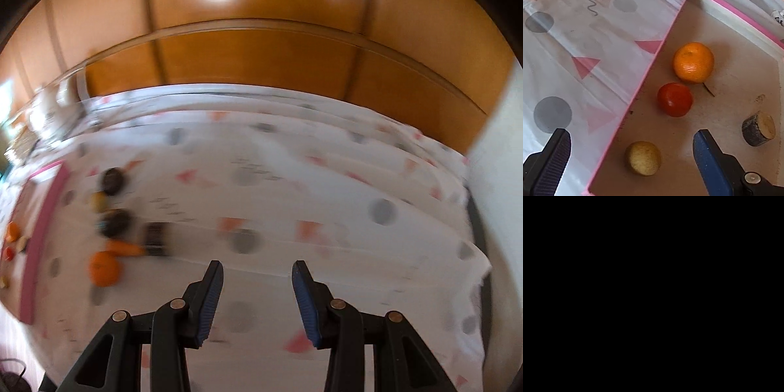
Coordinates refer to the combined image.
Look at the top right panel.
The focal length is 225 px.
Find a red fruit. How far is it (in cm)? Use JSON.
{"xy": [675, 99], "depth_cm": 18.0}
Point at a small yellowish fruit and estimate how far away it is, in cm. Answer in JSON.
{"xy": [643, 159], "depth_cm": 14.4}
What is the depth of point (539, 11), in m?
0.221
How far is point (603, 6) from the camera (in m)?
0.257
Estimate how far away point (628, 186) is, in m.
0.150
